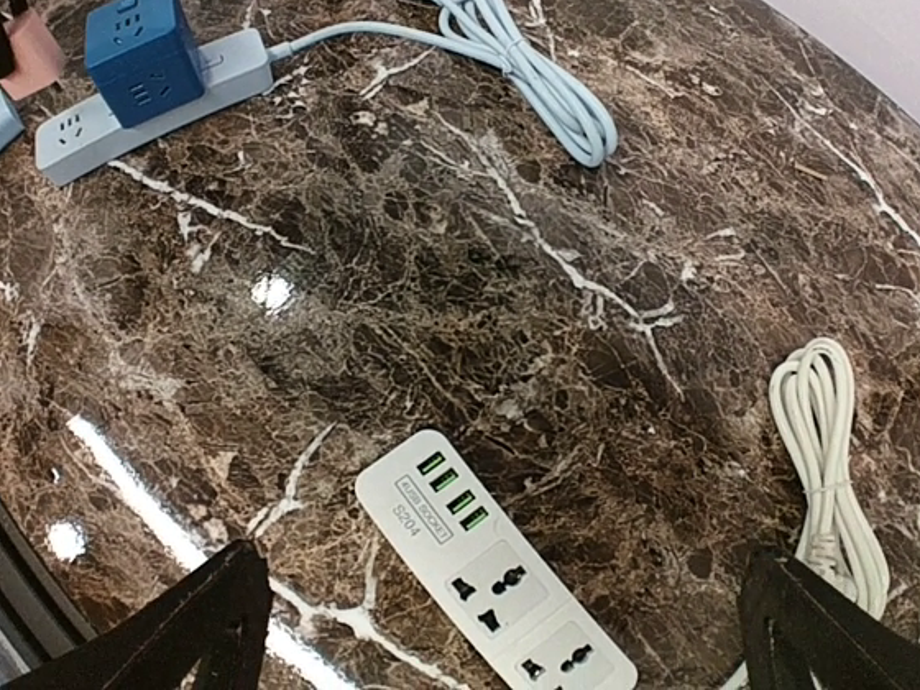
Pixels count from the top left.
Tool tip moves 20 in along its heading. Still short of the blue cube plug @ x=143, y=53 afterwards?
No.
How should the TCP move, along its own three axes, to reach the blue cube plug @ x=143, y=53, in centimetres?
left: 20.2, up: 10.2, forward: 21.9
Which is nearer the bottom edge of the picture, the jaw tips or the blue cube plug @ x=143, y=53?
The jaw tips.
